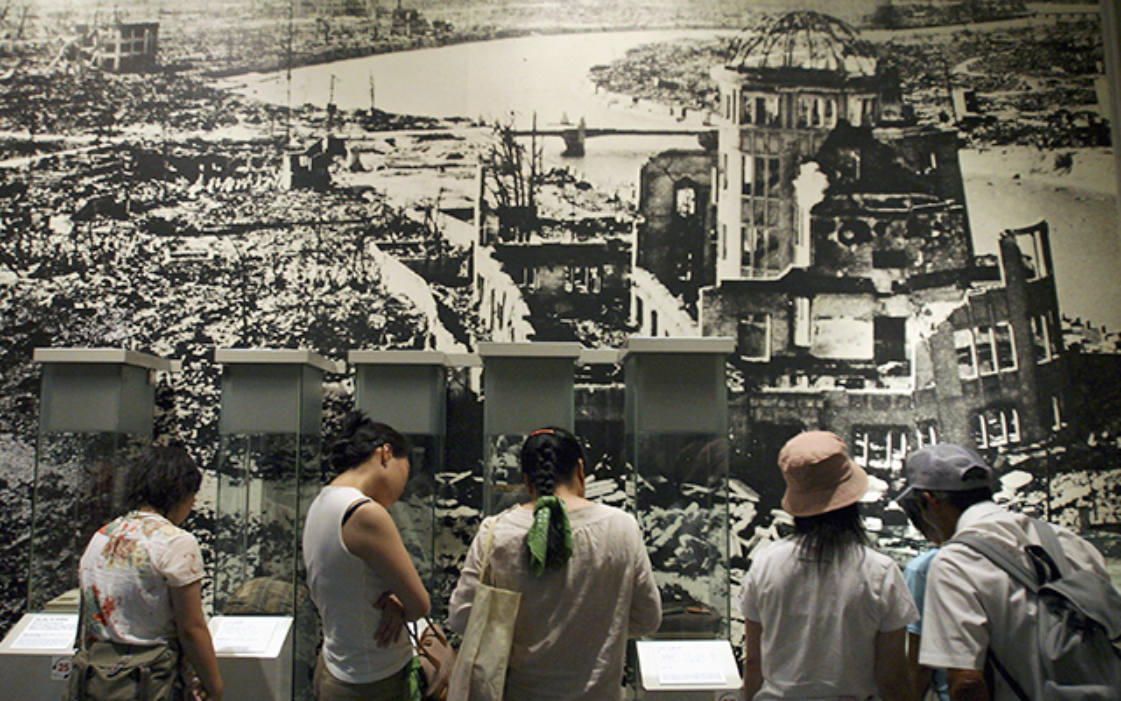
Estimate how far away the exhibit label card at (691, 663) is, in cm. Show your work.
Edges: (655, 663), (723, 663)
Physical span ~ 29.2 cm
Apparent span = 723 - 655 = 68 px
Focal length ~ 850 px
Distance from the camera = focal length * physical span / apparent span = 850 * 29.2 / 68 = 365.0 cm
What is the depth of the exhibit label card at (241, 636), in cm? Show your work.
Edges: (211, 629), (276, 630)
Physical span ~ 30.7 cm
Apparent span = sqrt((276 - 211)**2 + (630 - 629)**2) = 65 px
Distance from the camera = focal length * physical span / apparent span = 850 * 30.7 / 65 = 401.5 cm
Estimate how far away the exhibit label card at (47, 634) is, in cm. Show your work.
Edges: (9, 647), (72, 648)
Physical span ~ 30.9 cm
Apparent span = sqrt((72 - 9)**2 + (648 - 647)**2) = 63 px
Distance from the camera = focal length * physical span / apparent span = 850 * 30.9 / 63 = 416.9 cm
